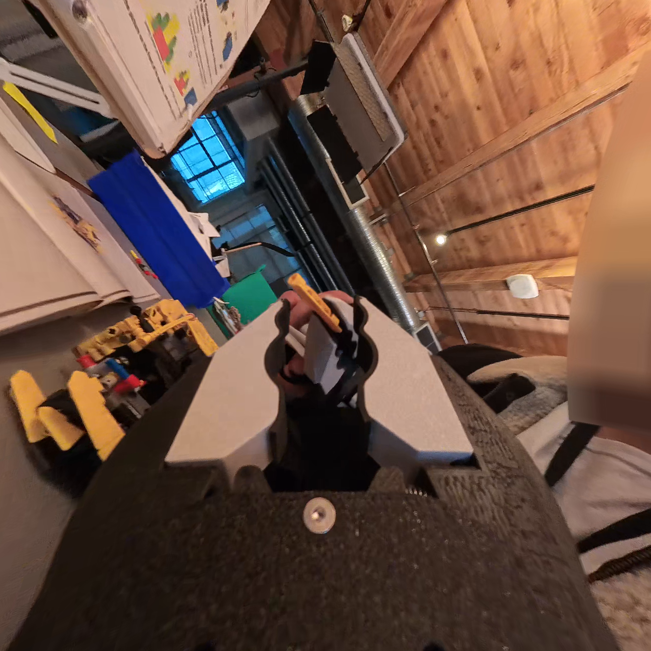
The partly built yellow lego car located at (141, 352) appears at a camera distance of two hundred seven millimetres.
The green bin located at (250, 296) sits one thousand five hundred twenty-four millimetres from the camera.
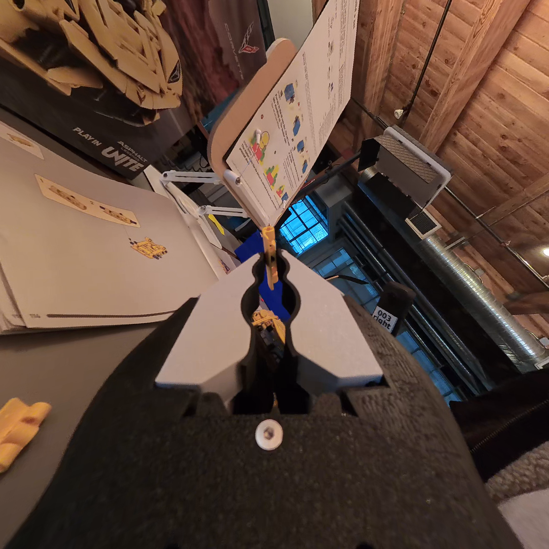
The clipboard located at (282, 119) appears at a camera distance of four hundred thirty-one millimetres.
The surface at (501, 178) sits two thousand seven hundred forty-eight millimetres from the camera.
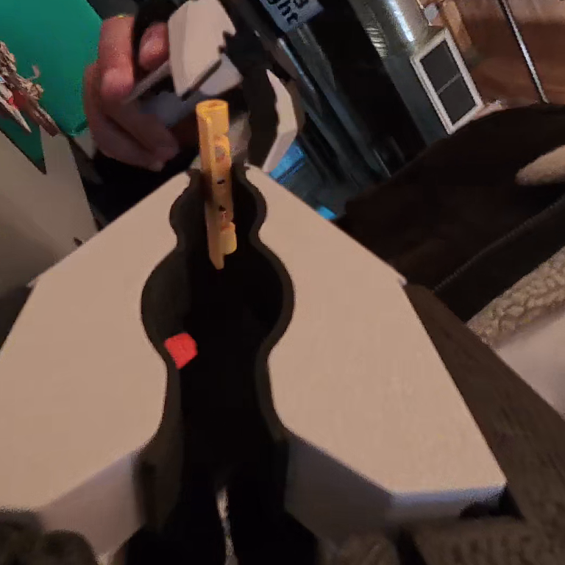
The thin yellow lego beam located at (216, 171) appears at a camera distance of one hundred thirty-six millimetres.
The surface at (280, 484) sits eighty-two millimetres from the camera.
